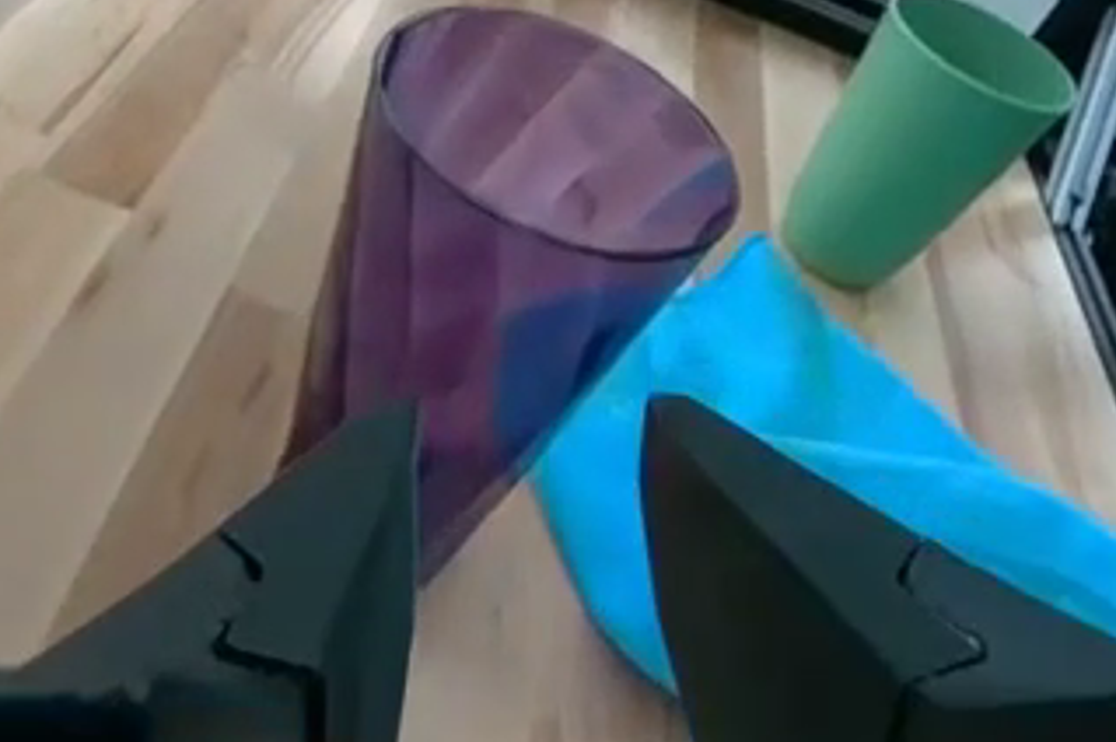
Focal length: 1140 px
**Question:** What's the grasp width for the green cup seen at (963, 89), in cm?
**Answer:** Around 7.1 centimeters across.

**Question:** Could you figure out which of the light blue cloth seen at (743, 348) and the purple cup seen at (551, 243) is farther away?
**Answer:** The light blue cloth, it's more distant.

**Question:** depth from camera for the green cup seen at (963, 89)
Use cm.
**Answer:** It's 45.3 centimeters away.

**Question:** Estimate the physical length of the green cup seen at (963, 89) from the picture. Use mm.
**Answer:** 139 millimeters, roughly.

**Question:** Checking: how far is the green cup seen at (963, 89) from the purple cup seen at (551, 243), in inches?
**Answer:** Around 11.6 inches, point to point.

